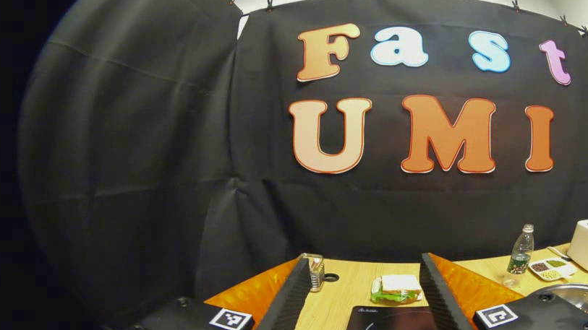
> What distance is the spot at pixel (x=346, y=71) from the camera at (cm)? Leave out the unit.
82.1
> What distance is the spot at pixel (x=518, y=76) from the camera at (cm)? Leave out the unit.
50.5
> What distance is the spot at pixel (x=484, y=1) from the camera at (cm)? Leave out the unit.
53.2
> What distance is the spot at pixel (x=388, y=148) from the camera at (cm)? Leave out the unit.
76.5
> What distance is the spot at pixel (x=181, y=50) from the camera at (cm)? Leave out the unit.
65.6
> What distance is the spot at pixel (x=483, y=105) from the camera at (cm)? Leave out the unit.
58.5
